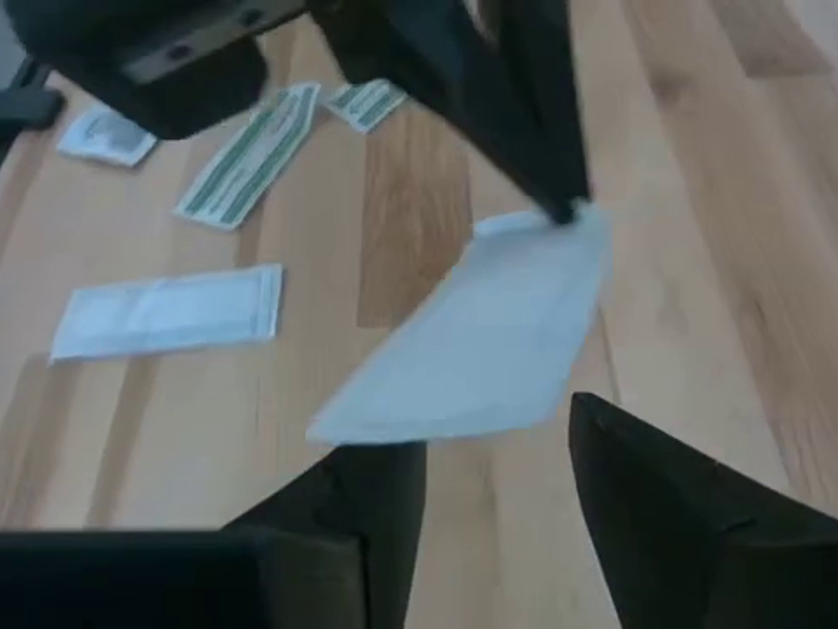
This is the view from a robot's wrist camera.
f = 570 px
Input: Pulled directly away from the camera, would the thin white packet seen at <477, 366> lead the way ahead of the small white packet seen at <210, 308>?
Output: no
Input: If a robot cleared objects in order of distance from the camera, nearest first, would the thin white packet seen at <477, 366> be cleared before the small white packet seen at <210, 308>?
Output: yes
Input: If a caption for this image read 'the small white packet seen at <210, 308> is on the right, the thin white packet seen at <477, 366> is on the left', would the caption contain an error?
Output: yes
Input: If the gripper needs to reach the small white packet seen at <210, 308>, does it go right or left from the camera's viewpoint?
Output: left
